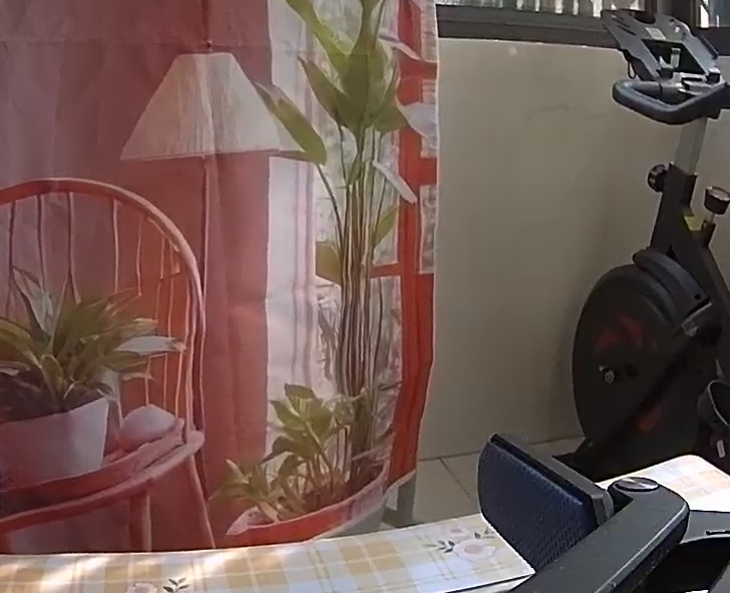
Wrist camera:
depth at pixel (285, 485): 3.6 feet
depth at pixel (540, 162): 5.5 feet
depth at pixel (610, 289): 5.2 feet
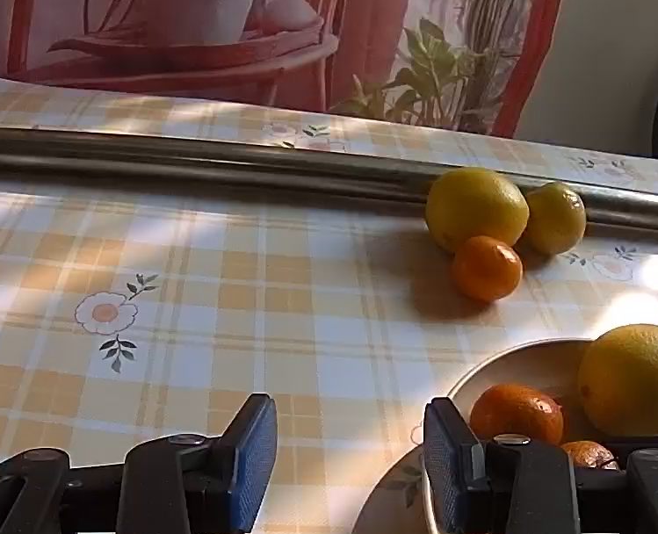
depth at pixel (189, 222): 1.3 feet
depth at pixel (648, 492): 0.3 feet
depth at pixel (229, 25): 2.3 feet
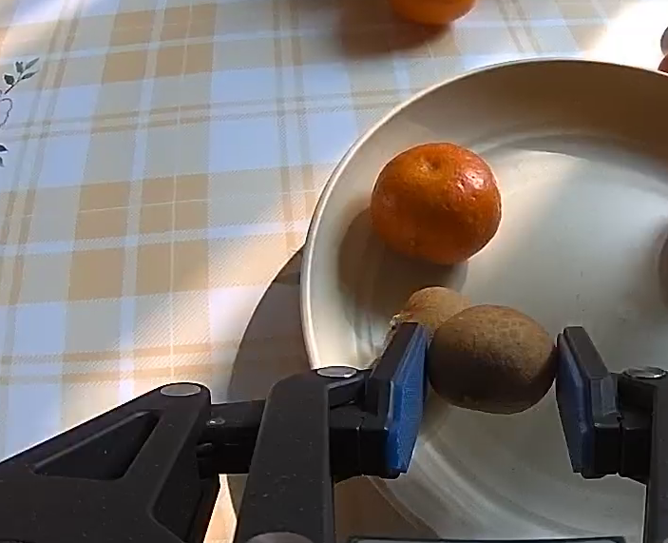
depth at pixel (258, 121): 0.9 feet
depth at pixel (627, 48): 1.0 feet
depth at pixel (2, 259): 0.8 feet
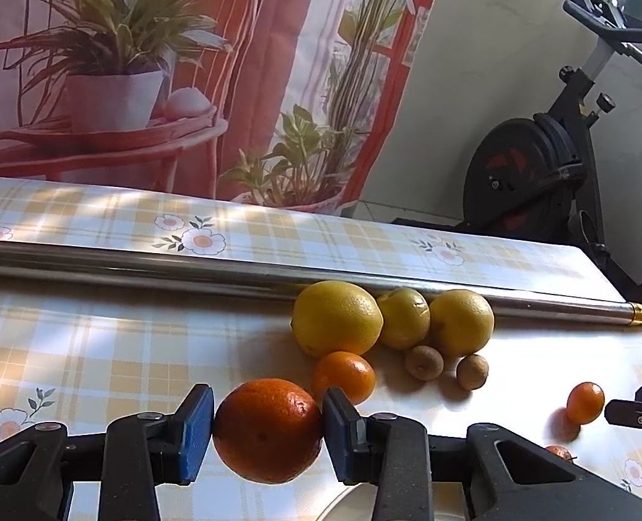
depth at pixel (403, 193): 5.3 feet
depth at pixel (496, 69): 4.6 feet
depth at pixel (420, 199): 5.4 feet
